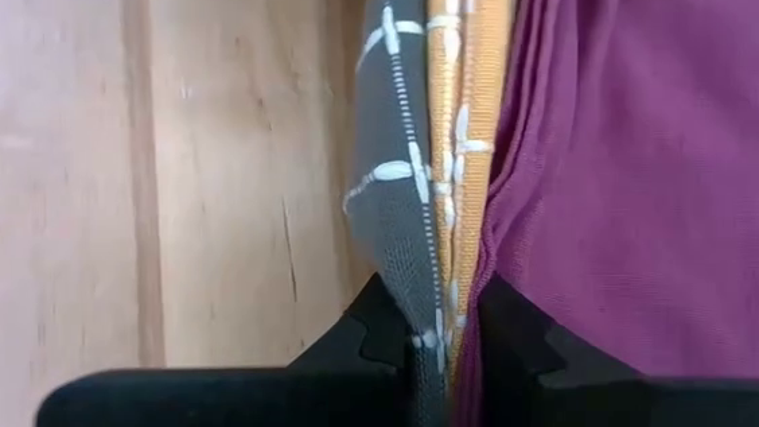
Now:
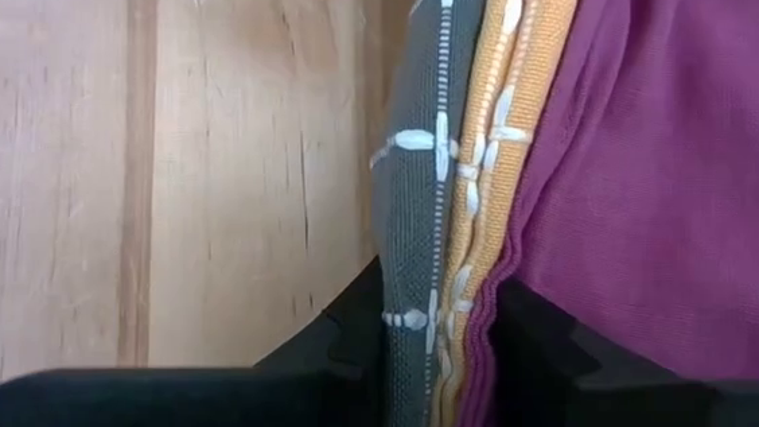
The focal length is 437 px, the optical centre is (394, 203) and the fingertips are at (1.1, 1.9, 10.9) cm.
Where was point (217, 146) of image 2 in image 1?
[211, 220]
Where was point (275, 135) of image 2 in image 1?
[260, 202]
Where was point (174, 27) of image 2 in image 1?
[168, 126]
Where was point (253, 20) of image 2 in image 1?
[234, 108]
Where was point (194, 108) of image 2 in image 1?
[190, 189]
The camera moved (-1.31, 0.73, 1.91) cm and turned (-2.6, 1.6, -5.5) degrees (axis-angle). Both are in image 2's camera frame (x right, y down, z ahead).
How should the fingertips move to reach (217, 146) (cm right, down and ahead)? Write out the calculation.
Match in image 1: (211, 220)
Lens distortion: small
Without the rotation = (211, 220) rotated by (2.6, -1.6, 5.5) degrees = (197, 182)
Disparity in y = 182 - 146 = 36 px
Pixels from centre = 182 - 203 = -21 px
Depth = (focal length * move down - pixels from centre * move ahead) / disparity = (437 * 0.73 - (-21) * 1.91) / 36 = (319.01 - (-40.11)) / 36 = 359.12 / 36 = 10.0 cm
Right of the camera = (x - centre x) * depth / focal length = (217 - 394) * 10.0 / 437 = -4.1 cm
Down from the camera = (y - centre y) * depth / focal length = (146 - 203) * 10.0 / 437 = -1.3 cm
Offset = (right, down, depth) - fingertips = (-4.1, -1.3, 10.0) - (1.1, 1.9, 10.9) = (-5.2, -3.2, -0.9) cm
If I closed now, would that point be between the fingertips? no
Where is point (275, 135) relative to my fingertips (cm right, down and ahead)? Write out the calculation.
Match in image 1: (260, 202)
Lens distortion: small
Without the rotation = (260, 202) rotated by (2.6, -1.6, 5.5) degrees = (248, 169)
Disparity in y = 169 - 135 = 34 px
Pixels from centre = 169 - 203 = -34 px
Depth = (focal length * move down - pixels from centre * move ahead) / disparity = (437 * 0.73 - (-34) * 1.91) / 34 = (319.01 - (-64.94)) / 34 = 383.95 / 34 = 11.3 cm
Right of the camera = (x - centre x) * depth / focal length = (275 - 394) * 11.3 / 437 = -3.1 cm
Down from the camera = (y - centre y) * depth / focal length = (135 - 203) * 11.3 / 437 = -1.8 cm
Offset = (right, down, depth) - fingertips = (-3.1, -1.8, 11.3) - (1.1, 1.9, 10.9) = (-4.2, -3.7, 0.4) cm
If I closed now, would that point be between the fingertips? no
